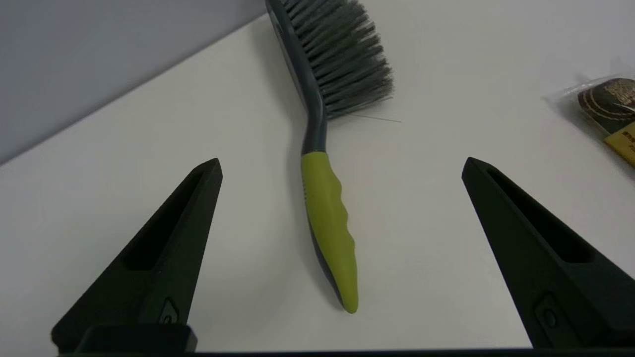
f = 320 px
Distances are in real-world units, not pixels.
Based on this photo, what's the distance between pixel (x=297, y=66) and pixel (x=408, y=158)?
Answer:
0.118 m
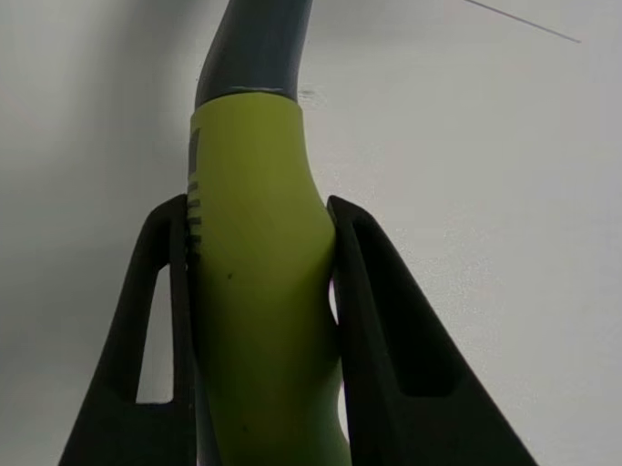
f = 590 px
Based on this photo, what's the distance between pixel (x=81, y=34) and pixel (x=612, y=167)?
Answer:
0.178 m
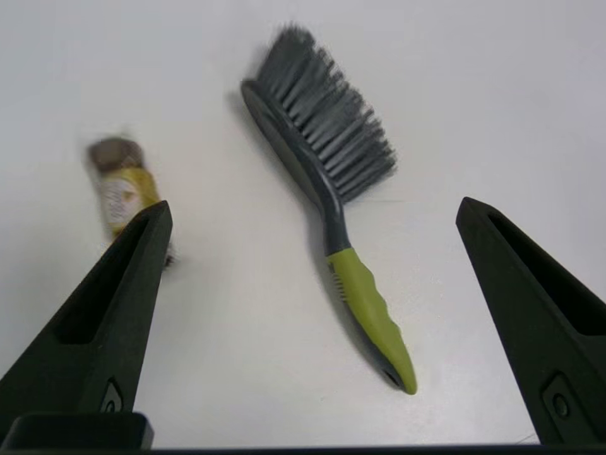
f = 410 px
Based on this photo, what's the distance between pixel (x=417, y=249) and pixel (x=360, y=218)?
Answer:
0.055 m
